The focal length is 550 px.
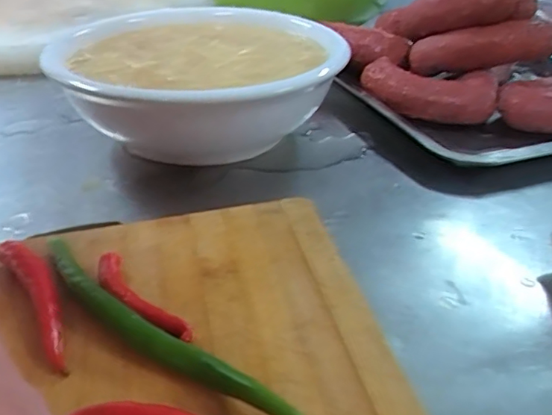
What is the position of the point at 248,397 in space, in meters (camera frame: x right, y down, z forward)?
(-0.010, 0.071, 0.204)

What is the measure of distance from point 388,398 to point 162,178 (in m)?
0.27

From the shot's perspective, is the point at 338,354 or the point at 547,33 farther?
the point at 547,33

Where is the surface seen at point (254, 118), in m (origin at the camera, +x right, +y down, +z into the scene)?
(-0.015, -0.062, 0.379)

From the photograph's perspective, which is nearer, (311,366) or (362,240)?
(311,366)

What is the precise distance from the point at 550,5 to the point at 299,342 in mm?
608

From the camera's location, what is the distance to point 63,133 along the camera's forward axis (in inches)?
19.13

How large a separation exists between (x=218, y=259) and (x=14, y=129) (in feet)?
1.00

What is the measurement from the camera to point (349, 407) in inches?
8.27

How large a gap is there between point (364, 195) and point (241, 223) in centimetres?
11.6

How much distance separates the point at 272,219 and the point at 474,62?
0.30 m

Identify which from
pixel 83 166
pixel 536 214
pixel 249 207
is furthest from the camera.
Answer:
pixel 83 166

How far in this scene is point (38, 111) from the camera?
531 mm

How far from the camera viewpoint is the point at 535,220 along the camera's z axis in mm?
360

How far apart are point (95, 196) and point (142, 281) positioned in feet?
0.48

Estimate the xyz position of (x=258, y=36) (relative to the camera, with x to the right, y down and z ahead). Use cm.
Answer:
(-1.6, -15.5, 49.7)

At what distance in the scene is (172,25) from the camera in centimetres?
52.6

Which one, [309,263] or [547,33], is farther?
[547,33]

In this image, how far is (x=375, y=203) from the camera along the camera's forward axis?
15.16 inches

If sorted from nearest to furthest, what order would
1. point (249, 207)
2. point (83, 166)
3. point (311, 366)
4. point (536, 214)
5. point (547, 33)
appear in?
point (311, 366)
point (249, 207)
point (536, 214)
point (83, 166)
point (547, 33)

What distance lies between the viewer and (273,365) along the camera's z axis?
22.9cm

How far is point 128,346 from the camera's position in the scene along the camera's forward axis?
0.779 feet

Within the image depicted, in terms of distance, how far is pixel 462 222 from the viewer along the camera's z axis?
356 mm
